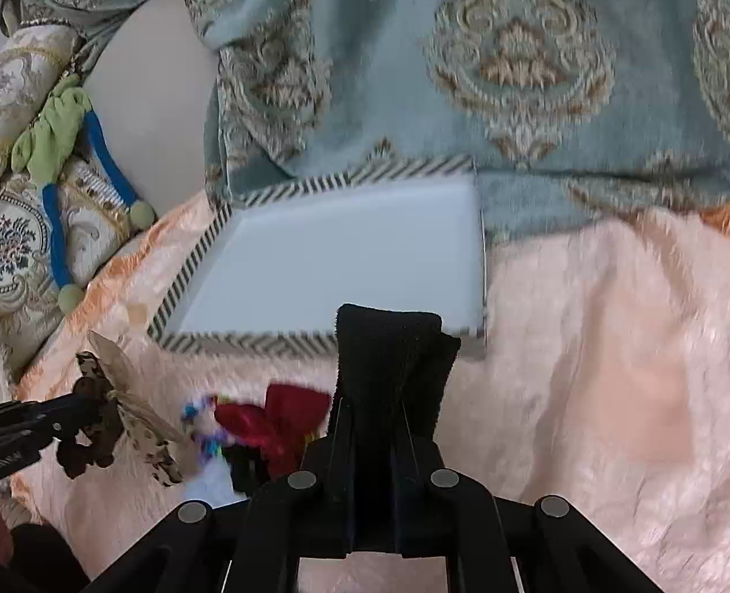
<question>distance from camera to the spot at pixel [226, 515] (inches)?</question>
<answer>approx. 2.4 inches</answer>
<question>distance from camera to the spot at pixel [511, 191] (inches)?</question>
<answer>approx. 13.6 inches</answer>
<question>distance from camera to the spot at pixel [486, 347] (inches)?</question>
<answer>approx. 9.1 inches</answer>
<question>distance from camera to the spot at pixel [256, 509] (inches)?</question>
<answer>approx. 2.3 inches</answer>
<question>distance from camera to the spot at pixel [640, 508] (inches)?</question>
<answer>approx. 4.9 inches</answer>
<question>distance from camera to the spot at pixel [393, 20] (inches)?</question>
<answer>approx. 12.8 inches</answer>
